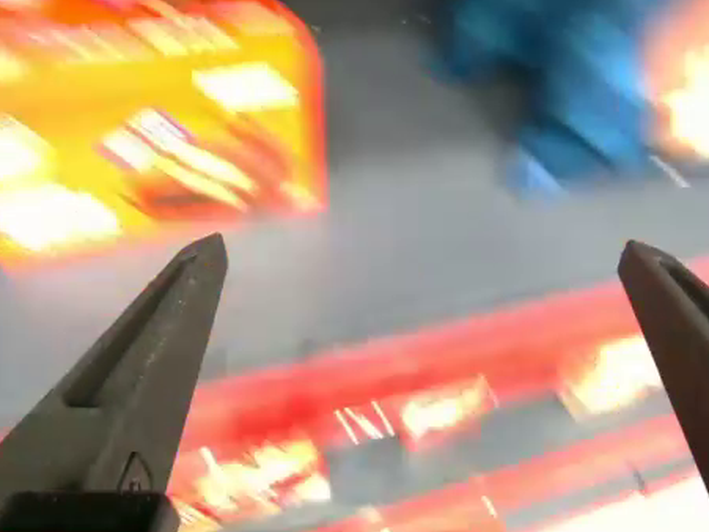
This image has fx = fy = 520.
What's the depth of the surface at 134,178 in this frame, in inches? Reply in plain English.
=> It's about 11.3 inches away.
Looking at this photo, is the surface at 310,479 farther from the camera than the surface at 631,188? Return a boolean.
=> false
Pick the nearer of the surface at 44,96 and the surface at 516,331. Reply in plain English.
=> I'd say the surface at 44,96.
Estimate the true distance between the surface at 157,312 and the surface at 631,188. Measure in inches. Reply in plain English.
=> Around 13.2 inches, point to point.
